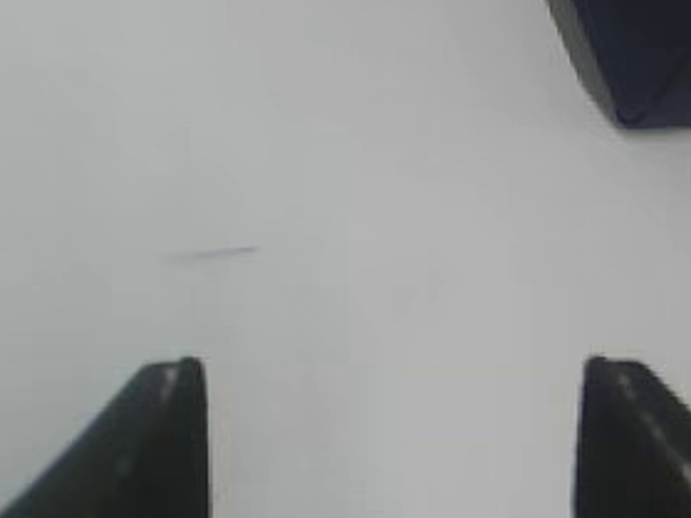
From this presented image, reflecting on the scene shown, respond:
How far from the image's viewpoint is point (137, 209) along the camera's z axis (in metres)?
0.404

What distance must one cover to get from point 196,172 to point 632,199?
0.486ft

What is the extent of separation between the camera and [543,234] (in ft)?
1.327

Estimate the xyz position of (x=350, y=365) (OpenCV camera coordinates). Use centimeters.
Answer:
(0.2, 3.2, 37.7)

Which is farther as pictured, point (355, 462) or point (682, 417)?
point (355, 462)

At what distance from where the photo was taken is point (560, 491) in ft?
1.172

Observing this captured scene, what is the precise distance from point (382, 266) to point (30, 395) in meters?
0.115

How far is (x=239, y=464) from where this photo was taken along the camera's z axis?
0.358 meters

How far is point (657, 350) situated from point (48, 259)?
0.194 m

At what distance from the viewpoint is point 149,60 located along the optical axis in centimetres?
43.8

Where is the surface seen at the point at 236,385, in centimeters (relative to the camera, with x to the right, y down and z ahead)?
(-3.3, 3.7, 37.1)

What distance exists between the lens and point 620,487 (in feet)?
0.331

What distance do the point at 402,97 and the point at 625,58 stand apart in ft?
0.264

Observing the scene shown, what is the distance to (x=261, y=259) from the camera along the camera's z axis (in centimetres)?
39.6

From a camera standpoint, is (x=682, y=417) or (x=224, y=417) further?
(x=224, y=417)

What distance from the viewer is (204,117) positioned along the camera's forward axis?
42.5 centimetres

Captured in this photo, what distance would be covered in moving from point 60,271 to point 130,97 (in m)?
0.073

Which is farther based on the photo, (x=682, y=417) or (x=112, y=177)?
(x=112, y=177)

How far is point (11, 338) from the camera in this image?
37.9 centimetres

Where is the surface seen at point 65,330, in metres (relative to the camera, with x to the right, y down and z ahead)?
(-0.086, 0.022, 0.380)

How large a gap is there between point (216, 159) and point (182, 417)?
0.315 metres
